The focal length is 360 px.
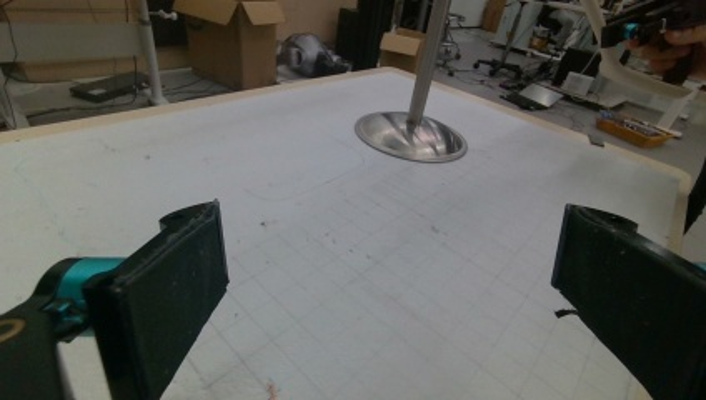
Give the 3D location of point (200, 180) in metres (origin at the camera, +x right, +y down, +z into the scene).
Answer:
(-0.141, -0.018, 0.334)

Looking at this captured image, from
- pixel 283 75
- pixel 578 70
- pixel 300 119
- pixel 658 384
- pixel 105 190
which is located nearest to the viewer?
pixel 658 384

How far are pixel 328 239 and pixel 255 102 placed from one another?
302 millimetres

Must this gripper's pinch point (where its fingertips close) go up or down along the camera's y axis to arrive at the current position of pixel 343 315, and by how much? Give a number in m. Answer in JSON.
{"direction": "down", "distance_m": 0.067}

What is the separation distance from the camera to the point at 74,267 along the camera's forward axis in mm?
72

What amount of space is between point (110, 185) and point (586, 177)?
0.525 metres

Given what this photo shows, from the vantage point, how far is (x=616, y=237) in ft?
0.239

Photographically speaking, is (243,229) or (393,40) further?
(393,40)

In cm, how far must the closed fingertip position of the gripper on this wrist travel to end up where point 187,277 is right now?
5.9

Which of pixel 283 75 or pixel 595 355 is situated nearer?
pixel 595 355

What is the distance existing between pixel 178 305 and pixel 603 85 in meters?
3.916

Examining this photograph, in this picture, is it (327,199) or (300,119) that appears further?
(300,119)

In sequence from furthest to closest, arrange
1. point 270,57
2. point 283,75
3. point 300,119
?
point 283,75
point 270,57
point 300,119

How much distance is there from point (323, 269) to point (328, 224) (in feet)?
0.171

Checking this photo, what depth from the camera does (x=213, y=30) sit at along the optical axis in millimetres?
2148

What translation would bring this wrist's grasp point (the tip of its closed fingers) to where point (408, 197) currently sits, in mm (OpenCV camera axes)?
(45, -10, 243)

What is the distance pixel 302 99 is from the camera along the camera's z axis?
0.544 m

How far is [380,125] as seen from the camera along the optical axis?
48.9cm

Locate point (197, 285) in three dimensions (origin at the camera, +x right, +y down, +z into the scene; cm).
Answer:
(-3.4, 1.9, 7.8)

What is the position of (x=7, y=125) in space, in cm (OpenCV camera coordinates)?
(-141.9, -30.4, 147.4)

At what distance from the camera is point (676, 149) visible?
2.516m

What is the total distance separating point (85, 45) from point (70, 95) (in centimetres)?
43.1

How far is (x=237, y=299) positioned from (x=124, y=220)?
4.78 inches

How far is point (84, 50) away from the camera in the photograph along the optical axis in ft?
5.273

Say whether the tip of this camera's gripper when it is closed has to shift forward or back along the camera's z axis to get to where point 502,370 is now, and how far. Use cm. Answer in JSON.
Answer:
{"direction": "forward", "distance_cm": 10.1}

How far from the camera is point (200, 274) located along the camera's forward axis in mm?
80

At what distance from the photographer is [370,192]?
1.163 ft
